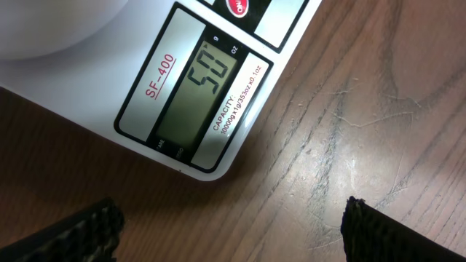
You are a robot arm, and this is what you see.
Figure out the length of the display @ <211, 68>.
53 mm
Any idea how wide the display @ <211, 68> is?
19 mm
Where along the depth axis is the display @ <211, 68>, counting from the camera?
120 mm
